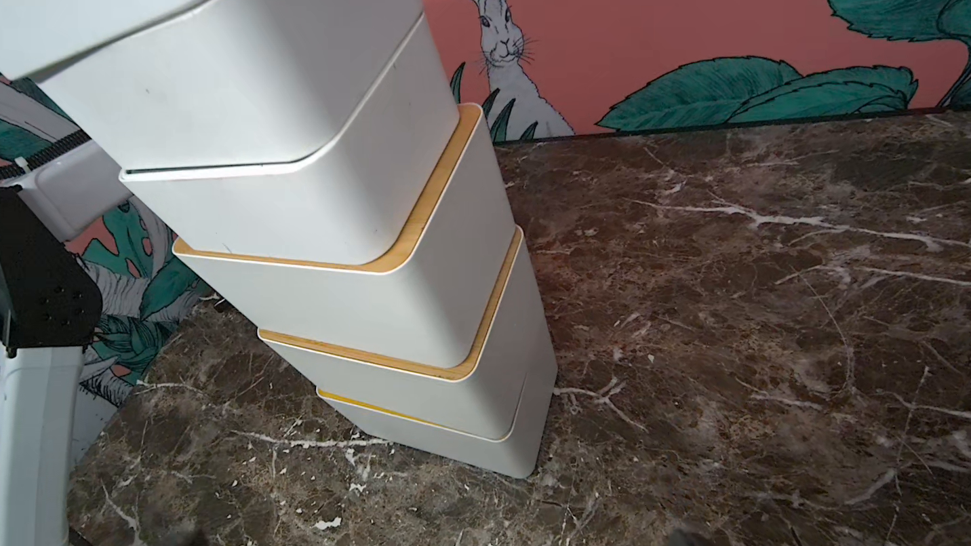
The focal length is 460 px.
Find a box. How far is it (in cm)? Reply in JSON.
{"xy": [325, 207], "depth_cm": 20.4}
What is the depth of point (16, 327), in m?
0.352
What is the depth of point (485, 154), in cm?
27.9
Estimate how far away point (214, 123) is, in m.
0.191
